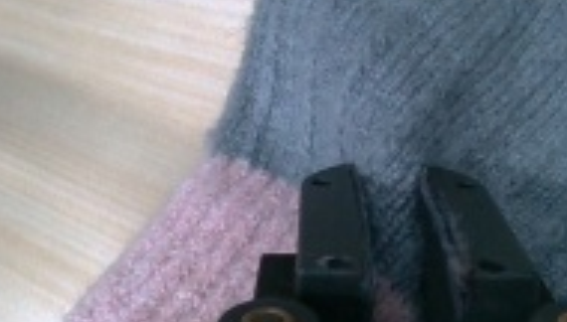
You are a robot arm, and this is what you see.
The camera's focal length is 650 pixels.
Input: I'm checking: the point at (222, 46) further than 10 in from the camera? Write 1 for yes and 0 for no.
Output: 0
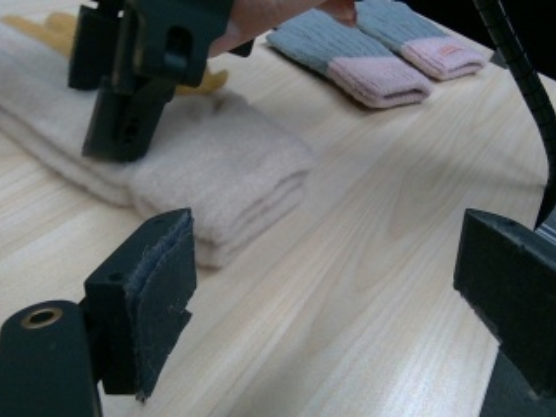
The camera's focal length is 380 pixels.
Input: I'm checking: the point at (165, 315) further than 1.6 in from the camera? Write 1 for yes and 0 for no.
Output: 1
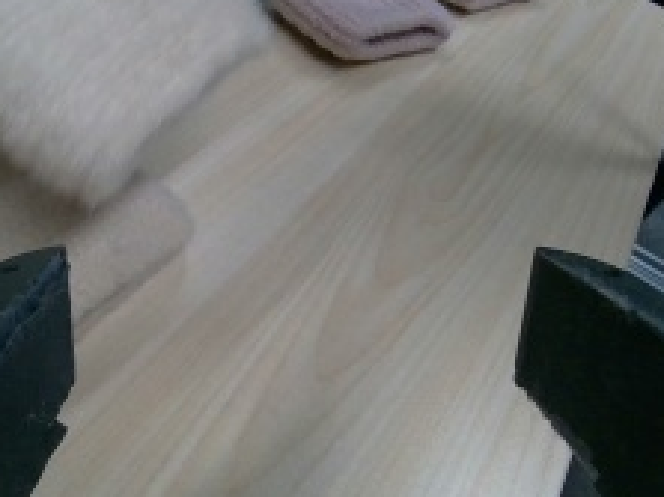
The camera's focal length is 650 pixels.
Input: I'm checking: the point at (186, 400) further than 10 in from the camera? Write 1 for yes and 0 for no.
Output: 0
